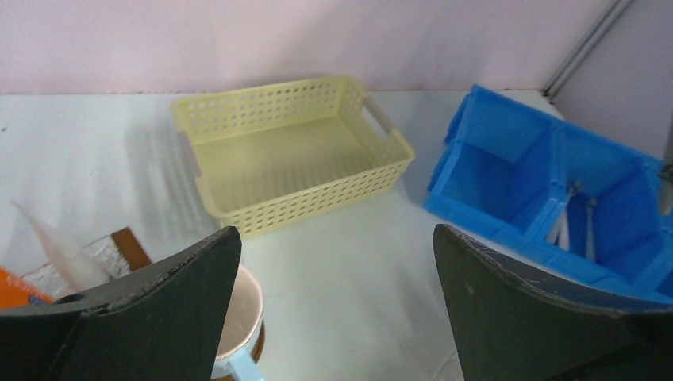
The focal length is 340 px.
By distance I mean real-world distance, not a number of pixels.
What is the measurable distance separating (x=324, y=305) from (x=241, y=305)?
0.160 metres

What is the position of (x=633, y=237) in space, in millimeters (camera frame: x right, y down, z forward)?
(428, 68, 491)

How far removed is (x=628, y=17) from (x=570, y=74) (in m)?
0.149

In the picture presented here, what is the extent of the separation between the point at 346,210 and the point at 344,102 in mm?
209

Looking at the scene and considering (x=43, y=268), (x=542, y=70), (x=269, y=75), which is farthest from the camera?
(x=542, y=70)

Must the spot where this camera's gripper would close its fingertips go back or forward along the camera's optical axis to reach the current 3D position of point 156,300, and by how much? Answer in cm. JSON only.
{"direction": "back", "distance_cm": 6.7}

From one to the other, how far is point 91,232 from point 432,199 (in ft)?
1.481

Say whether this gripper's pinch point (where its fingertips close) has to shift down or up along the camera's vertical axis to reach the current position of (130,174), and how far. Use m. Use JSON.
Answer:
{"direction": "up", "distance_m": 0.043}

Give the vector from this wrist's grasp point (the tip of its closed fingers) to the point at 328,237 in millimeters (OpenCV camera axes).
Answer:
(-13, 47, 331)

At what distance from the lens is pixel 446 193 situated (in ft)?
1.877

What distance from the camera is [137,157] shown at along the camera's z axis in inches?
19.75

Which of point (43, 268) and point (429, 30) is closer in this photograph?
point (43, 268)

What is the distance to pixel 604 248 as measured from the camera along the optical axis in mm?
537

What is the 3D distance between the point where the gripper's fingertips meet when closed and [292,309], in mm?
293

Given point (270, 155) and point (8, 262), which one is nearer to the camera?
point (8, 262)

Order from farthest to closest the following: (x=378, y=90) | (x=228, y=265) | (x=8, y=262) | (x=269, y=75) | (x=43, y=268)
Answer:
(x=378, y=90) → (x=269, y=75) → (x=8, y=262) → (x=43, y=268) → (x=228, y=265)

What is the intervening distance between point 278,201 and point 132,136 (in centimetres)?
29.3

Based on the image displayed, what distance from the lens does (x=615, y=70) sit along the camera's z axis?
0.749m

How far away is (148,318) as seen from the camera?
0.260 ft

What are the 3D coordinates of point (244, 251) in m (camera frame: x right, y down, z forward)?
(-0.123, 0.079, 0.444)

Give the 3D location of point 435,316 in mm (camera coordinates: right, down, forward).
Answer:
(124, 162, 438)

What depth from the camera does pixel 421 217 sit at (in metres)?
0.534

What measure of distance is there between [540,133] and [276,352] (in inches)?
21.41

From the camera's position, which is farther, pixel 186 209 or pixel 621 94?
pixel 621 94

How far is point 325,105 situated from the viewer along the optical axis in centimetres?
61.4

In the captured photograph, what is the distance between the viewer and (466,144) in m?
0.661

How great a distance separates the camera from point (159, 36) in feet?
1.758
